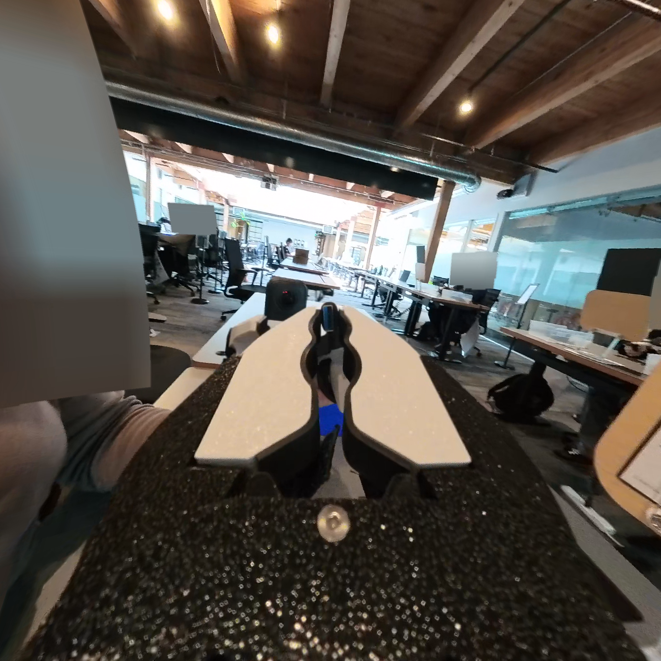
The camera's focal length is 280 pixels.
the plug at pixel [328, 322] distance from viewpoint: 5.3in
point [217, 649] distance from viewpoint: 1.5in
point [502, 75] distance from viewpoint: 130.8in
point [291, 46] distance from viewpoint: 134.4in
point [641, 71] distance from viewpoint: 114.0in
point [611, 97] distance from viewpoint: 130.7in
